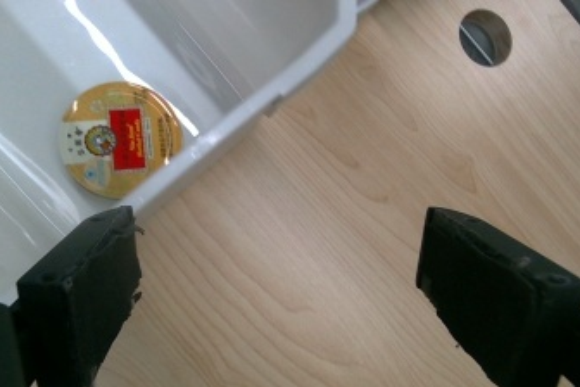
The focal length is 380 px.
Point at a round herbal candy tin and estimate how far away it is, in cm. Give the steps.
Location: (119, 140)
Edges: (69, 170), (163, 100)
Size in the image = √((163 - 69)² + (170 - 100)²) = 117 px
Real size ≈ 6.8 cm
Distance = focal length · real size / size in the image = 380 · 6.8 / 117 = 22.1 cm
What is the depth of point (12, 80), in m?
0.233
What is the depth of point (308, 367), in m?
0.252
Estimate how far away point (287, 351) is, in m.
0.251
